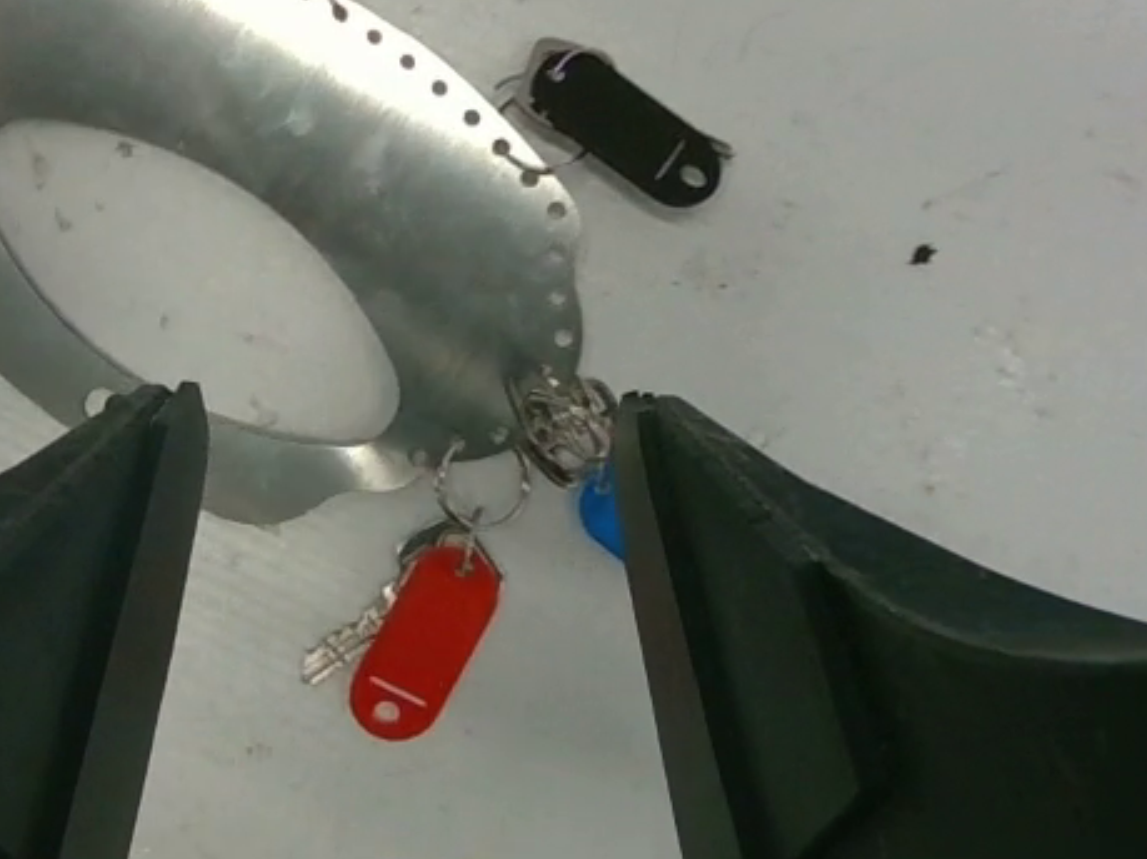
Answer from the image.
Q: 1 cm wide hole, the red key seen at (423, 645) pass or not
Return a boolean.
A: False
Q: What does the red key seen at (423, 645) measure lengthwise?
A: 4.9 cm
